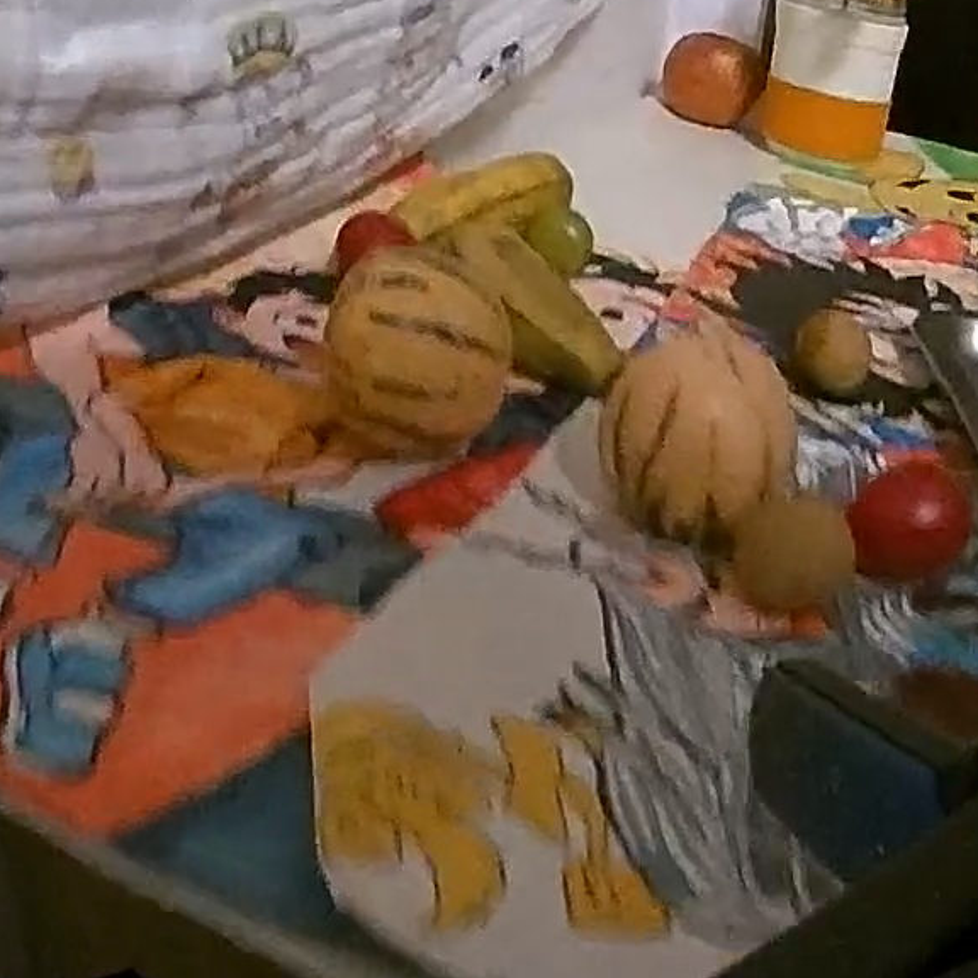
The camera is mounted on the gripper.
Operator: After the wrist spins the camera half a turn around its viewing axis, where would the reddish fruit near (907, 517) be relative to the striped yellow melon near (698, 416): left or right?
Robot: left
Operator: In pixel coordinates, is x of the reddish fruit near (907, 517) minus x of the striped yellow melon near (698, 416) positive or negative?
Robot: positive
